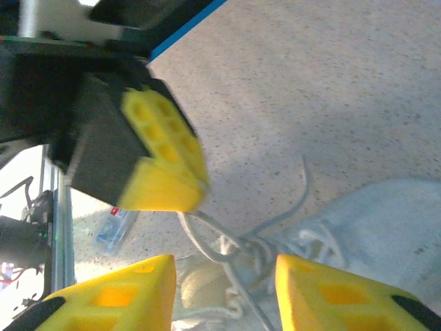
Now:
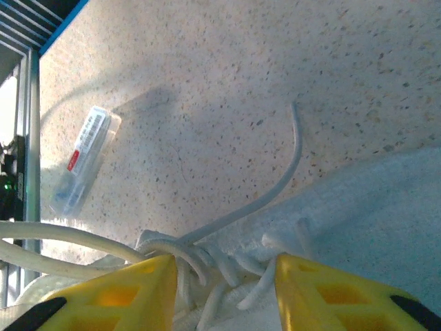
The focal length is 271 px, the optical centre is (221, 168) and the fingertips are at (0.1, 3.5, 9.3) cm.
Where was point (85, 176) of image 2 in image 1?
[127, 219]
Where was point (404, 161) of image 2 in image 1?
[376, 188]
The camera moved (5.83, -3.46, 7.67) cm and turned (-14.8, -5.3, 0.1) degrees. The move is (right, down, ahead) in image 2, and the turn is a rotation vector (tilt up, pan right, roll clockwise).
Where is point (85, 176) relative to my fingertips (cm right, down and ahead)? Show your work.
Match in image 1: (127, 219)
Lens distortion: small
Without the rotation = (127, 219) rotated by (14.8, 5.3, -0.1) degrees = (156, 148)
Shift in x = 156 - 85 = 71 px
Pixels from centre = 156 - 221 = -65 px
Depth = (focal length * move right - pixels from centre * move ahead) / shift = (271 * 5.83 - (-65) * 7.67) / 71 = (1579.93 - (-498.55)) / 71 = 2078.48 / 71 = 29.3 cm
Right of the camera: about -14.9 cm
Down from the camera: about 0.9 cm
Offset = (right, down, depth) - fingertips = (-14.9, 0.9, 29.3) - (0.1, 3.5, 9.3) = (-15.0, -2.6, 20.0) cm
If I closed now, would that point be between the fingertips? no
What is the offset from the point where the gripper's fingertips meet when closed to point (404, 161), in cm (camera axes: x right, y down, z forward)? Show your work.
Match in image 1: (376, 188)
Lens distortion: small
Without the rotation = (376, 188) rotated by (14.8, 5.3, -0.1) degrees = (414, 116)
Shift in y = 116 - 161 = -45 px
Pixels from centre = 116 - 168 = -52 px
Depth = (focal length * move down - pixels from centre * move ahead) / shift = (271 * (-3.46) - (-52) * 7.67) / (-45) = (-937.66 - (-398.84)) / (-45) = -538.82 / (-45) = 12.0 cm
Right of the camera = (x - centre x) * depth / focal length = (404 - 221) * 12.0 / 271 = 8.1 cm
Down from the camera = (y - centre y) * depth / focal length = (161 - 168) * 12.0 / 271 = -0.3 cm
Offset = (right, down, depth) - fingertips = (8.1, -0.3, 12.0) - (0.1, 3.5, 9.3) = (8.0, -3.8, 2.7) cm
If I closed now, would that point be between the fingertips? no
